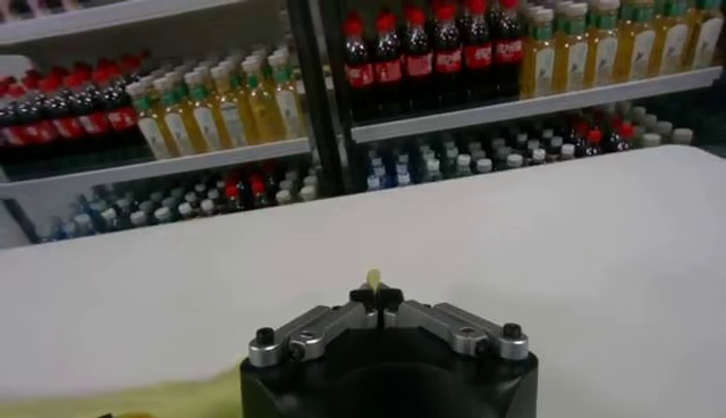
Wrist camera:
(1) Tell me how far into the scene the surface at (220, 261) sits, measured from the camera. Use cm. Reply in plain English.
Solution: The camera is 40.4 cm from the surface at (220, 261).
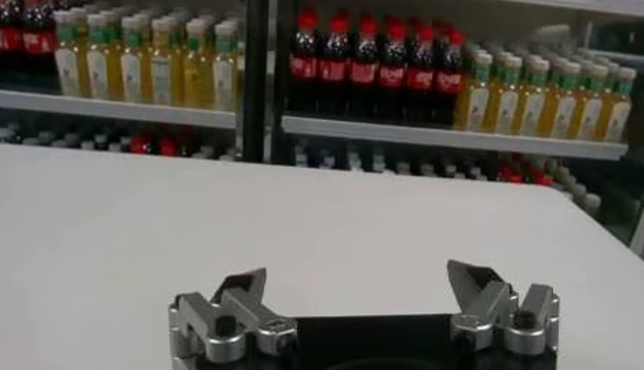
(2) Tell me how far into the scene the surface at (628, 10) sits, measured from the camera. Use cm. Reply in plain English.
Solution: The camera is 103.1 cm from the surface at (628, 10).
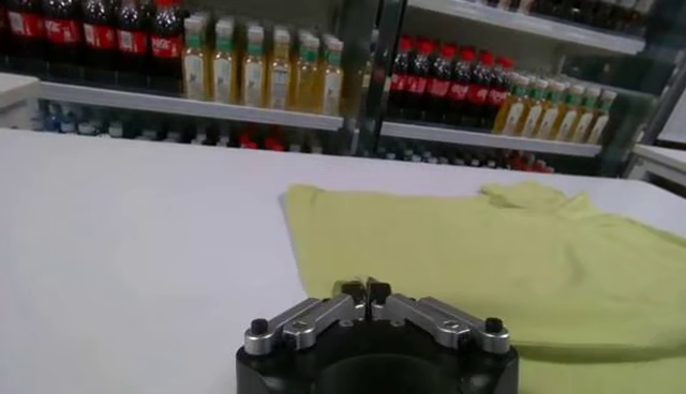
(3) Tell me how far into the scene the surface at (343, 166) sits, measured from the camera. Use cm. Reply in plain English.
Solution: The camera is 50.5 cm from the surface at (343, 166).
